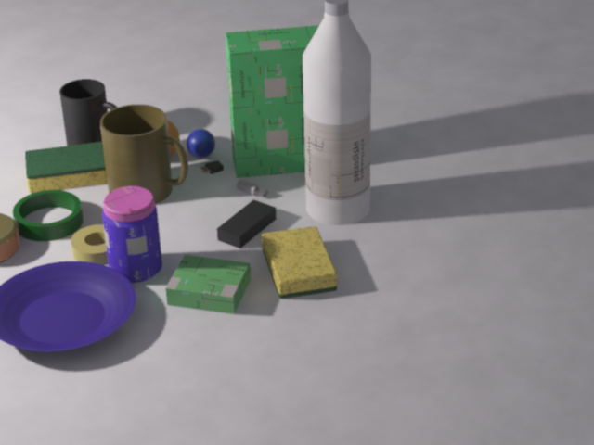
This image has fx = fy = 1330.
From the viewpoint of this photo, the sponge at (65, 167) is 6.2 feet away.
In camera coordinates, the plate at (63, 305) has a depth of 5.5 feet.
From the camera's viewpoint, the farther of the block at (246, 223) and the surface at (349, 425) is the block at (246, 223).
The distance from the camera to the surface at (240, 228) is 5.8 feet.
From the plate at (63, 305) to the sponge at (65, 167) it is 1.0 feet.
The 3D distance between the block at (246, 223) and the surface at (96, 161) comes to 0.9 feet.
